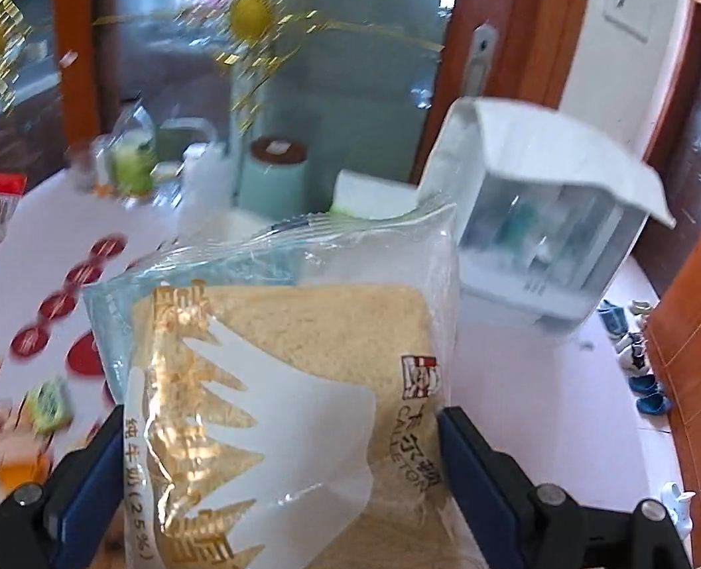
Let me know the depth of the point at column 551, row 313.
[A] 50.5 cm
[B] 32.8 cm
A
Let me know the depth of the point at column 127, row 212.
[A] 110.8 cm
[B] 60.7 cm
B
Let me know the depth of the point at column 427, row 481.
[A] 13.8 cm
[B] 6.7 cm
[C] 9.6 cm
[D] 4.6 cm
C
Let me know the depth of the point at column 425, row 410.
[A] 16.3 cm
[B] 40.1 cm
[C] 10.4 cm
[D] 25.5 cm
C
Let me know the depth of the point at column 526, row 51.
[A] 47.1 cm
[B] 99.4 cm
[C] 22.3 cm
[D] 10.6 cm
A
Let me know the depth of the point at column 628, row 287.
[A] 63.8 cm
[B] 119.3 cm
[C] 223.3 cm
C
